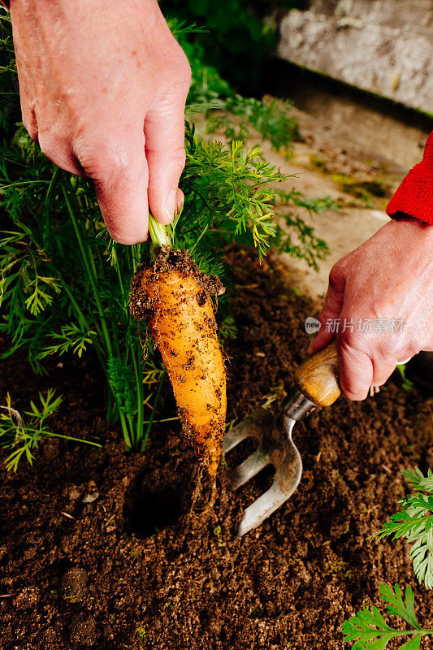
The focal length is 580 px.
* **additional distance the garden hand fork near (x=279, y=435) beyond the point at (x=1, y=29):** 7.6 cm
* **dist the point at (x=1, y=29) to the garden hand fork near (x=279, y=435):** 30.2 cm
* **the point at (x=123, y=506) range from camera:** 39.2 cm
